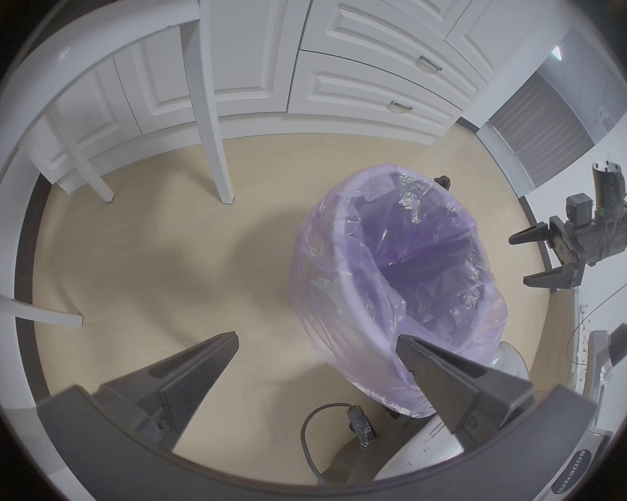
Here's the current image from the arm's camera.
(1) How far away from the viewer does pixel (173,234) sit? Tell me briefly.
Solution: About 33 cm from the camera.
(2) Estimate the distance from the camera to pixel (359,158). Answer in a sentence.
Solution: Pixel (359,158) sits about 55 cm away.
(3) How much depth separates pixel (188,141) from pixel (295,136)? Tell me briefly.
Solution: Just about 12 cm.
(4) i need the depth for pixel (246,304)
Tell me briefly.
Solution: Looks like 32 cm.
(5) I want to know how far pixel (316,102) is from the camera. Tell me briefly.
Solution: 41 cm or so.
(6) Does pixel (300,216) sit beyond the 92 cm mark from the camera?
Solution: nope
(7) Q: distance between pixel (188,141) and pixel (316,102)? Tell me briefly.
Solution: Best guess: 39 cm.
